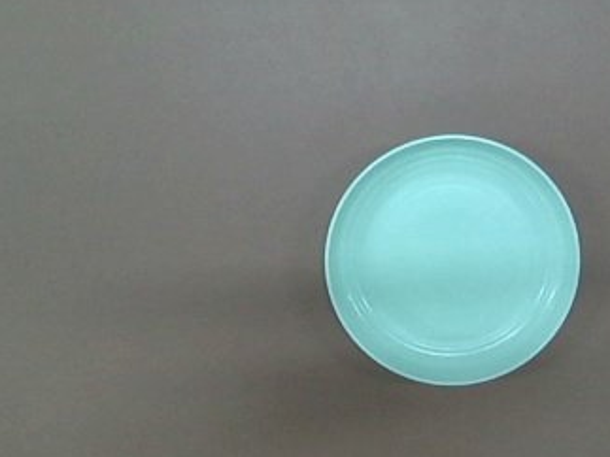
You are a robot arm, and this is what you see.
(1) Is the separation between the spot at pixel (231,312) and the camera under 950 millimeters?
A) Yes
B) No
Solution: A
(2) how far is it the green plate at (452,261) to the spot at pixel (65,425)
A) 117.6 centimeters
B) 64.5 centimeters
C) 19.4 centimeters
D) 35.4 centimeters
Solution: D
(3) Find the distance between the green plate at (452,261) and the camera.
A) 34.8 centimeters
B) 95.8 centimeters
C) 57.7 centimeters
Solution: C
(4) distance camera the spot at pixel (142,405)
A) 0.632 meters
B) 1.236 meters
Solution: A
